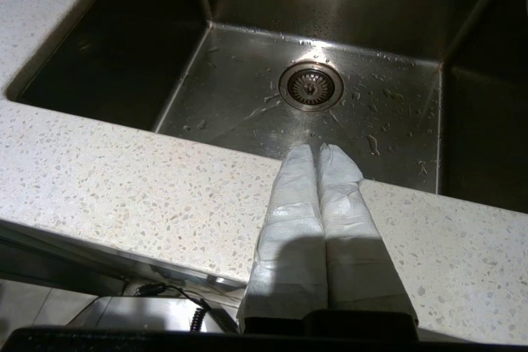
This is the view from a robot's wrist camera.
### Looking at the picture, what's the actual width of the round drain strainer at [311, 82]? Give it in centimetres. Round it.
12 centimetres

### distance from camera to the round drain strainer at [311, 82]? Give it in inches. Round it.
23 inches

